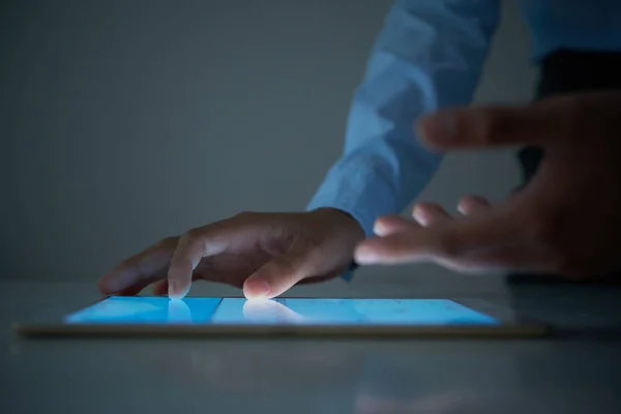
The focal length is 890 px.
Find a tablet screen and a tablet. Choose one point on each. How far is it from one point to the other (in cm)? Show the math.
Tablet screen: pixel (285, 312), depth ≈ 42.5 cm
Tablet: pixel (285, 317), depth ≈ 40.5 cm
Difference in the image plane ≈ 0.1 cm
Depth difference = 42.5 − 40.5 = 2.0 cm
Straight-line distance = √(difference in the image plane² + depth difference²) = √(0.1² + 2.0²) = 2.0 cm
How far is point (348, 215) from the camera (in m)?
0.623
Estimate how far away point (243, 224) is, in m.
0.574
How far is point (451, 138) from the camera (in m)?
0.340
